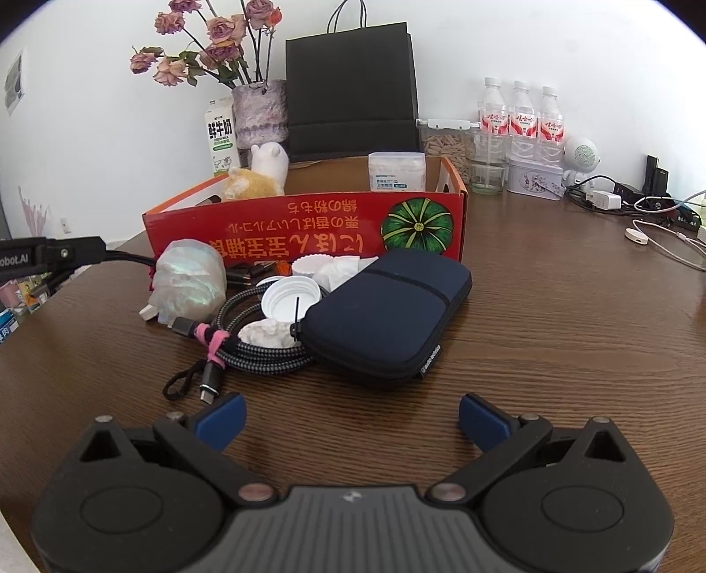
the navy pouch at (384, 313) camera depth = 17.4 centimeters.
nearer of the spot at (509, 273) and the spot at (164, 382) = The spot at (164, 382).
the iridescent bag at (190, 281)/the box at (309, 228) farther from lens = The box.
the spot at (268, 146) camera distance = 39.8 centimeters.
